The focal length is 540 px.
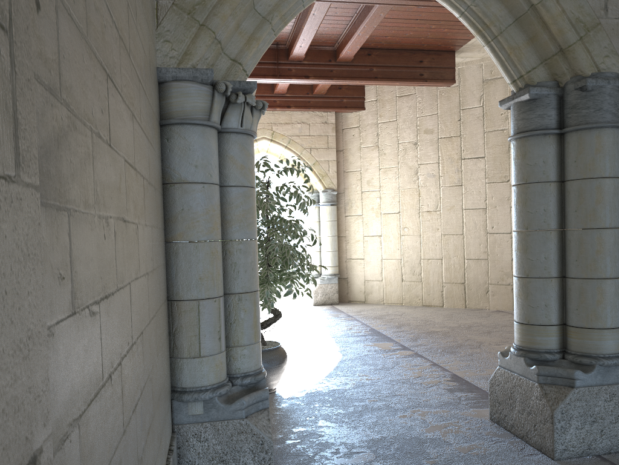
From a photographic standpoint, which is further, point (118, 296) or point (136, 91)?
point (136, 91)

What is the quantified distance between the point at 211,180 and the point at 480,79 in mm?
5985

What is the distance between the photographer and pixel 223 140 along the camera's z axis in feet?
7.52

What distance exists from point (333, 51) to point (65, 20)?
618 cm

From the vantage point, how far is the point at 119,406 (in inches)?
39.5

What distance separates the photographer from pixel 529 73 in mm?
2568

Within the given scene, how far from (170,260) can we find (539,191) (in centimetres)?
176

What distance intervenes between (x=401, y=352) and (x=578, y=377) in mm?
2393

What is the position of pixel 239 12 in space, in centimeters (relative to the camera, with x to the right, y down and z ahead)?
(-29, -102, 223)

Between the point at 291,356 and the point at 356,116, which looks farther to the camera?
the point at 356,116

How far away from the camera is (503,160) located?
7.01m

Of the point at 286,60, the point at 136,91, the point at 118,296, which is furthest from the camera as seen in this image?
the point at 286,60

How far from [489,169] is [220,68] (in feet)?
18.2

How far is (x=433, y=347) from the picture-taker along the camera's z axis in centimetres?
496

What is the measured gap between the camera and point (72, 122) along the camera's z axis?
28.6 inches

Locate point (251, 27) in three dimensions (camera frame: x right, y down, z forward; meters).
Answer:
(-0.25, -1.00, 2.32)

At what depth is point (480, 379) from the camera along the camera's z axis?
3.84 m

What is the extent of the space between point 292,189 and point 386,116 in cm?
265

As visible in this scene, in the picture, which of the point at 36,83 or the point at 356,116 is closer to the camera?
the point at 36,83

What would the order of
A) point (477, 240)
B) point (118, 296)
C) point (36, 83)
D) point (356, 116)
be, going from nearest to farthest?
point (36, 83) < point (118, 296) < point (477, 240) < point (356, 116)

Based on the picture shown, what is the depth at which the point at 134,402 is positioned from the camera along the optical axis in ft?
3.88

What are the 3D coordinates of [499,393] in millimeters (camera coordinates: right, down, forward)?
(1028, 735, 2905)

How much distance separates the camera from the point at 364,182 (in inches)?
322
